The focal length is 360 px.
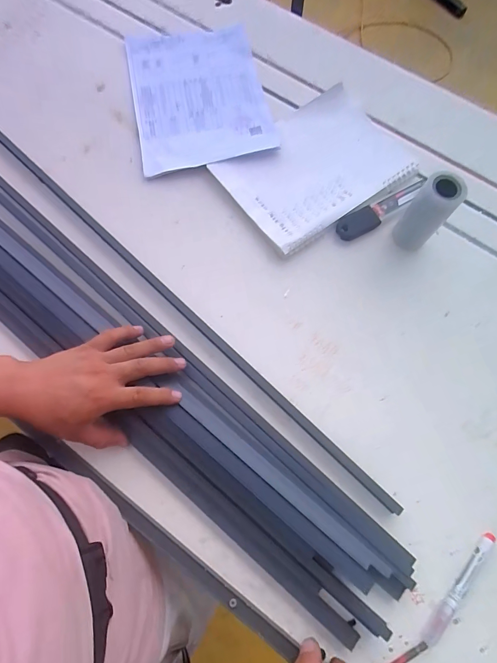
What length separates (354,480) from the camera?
1.383 feet

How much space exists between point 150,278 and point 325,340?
0.245m

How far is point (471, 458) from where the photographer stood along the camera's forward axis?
0.431 m

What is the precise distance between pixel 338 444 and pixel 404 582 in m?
0.148

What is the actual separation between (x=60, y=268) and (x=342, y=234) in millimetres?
384

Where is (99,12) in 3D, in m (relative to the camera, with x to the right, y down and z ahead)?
(-0.255, -0.547, 0.621)

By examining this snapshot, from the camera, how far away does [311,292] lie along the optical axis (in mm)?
489

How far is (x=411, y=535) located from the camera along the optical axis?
405 mm

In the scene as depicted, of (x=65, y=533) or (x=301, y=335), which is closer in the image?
(x=65, y=533)

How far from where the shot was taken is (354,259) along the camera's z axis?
1.662 feet

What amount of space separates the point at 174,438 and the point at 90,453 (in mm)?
105

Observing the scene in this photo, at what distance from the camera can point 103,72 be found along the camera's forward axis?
696 millimetres

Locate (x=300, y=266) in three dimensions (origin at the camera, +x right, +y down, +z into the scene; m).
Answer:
(0.071, -0.088, 0.495)

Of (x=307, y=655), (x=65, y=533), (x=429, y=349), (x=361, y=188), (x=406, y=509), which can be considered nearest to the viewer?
(x=65, y=533)

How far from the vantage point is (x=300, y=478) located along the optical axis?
16.15 inches

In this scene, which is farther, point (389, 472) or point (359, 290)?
point (359, 290)

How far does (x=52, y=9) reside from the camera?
633 mm

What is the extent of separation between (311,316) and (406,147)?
12.74 inches

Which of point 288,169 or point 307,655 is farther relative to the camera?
point 288,169

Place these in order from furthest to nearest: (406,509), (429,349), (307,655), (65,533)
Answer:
(429,349)
(406,509)
(307,655)
(65,533)

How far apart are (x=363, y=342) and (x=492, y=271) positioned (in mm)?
217

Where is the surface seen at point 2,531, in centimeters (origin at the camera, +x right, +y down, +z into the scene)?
(-17.2, 14.0, 24.9)

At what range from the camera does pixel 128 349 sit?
0.405m
